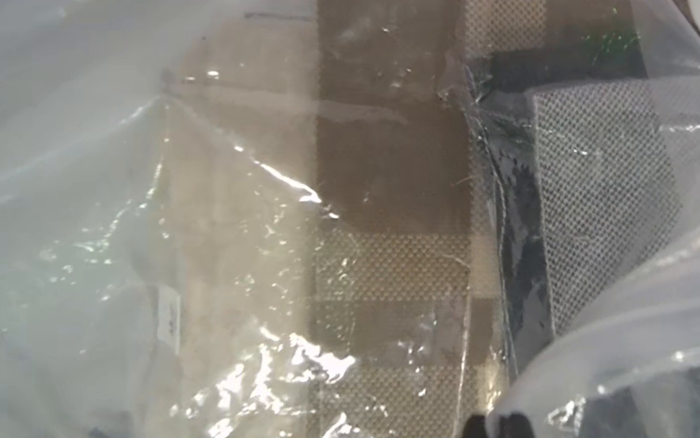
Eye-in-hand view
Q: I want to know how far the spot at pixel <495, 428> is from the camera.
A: Approximately 0.091 m.
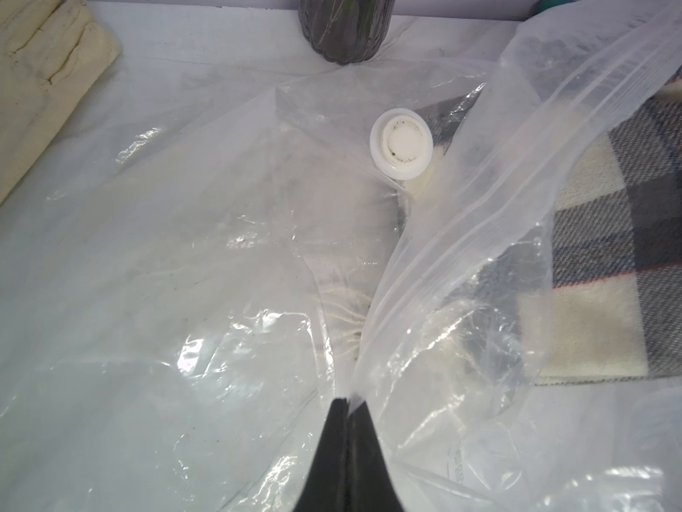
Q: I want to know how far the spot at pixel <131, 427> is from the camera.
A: Approximately 0.230 m.
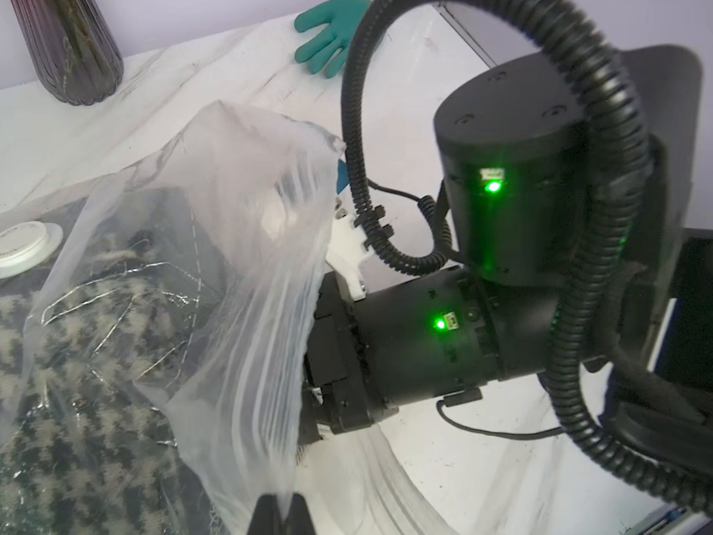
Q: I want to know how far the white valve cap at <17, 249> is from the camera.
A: Approximately 0.206 m.
